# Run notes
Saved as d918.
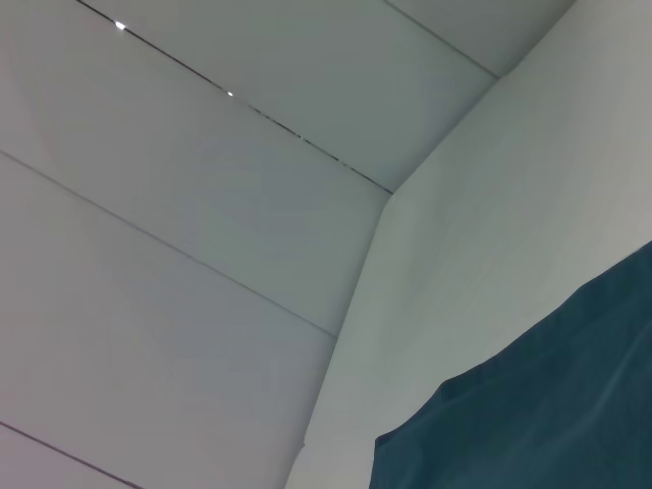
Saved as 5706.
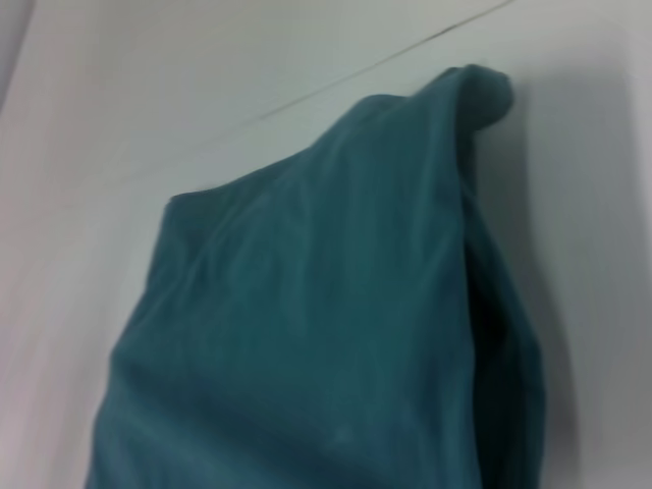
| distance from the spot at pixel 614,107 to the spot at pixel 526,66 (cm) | 5.4 |
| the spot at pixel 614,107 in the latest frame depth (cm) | 27.0 |
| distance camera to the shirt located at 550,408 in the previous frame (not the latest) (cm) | 47.6 |
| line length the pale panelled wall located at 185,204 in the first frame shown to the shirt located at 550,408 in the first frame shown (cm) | 83.2 |
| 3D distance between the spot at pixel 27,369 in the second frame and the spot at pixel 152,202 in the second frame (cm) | 18.8 |
